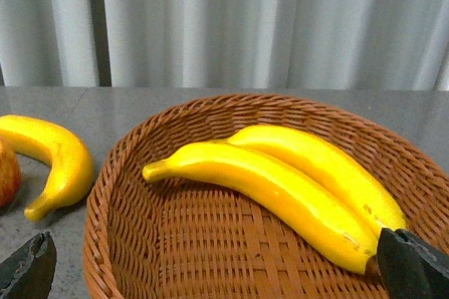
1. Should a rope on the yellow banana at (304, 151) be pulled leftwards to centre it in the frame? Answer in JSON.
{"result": "yes"}
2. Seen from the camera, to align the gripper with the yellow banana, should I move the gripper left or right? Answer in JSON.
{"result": "right"}
